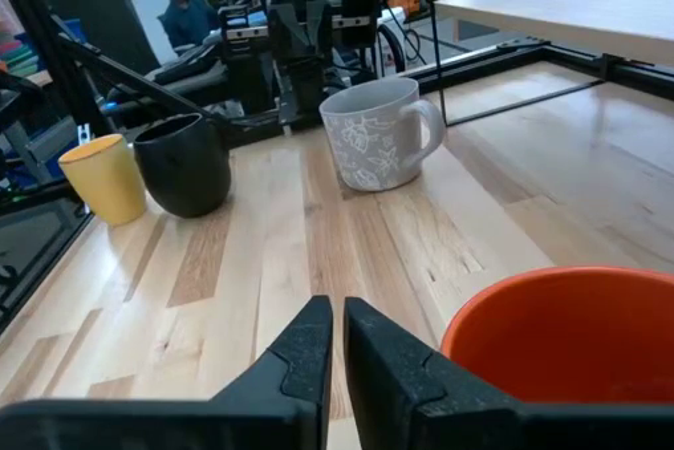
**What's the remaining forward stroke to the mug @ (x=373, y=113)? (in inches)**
about 13.0 in

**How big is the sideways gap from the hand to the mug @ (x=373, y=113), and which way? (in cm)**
right 6.1 cm

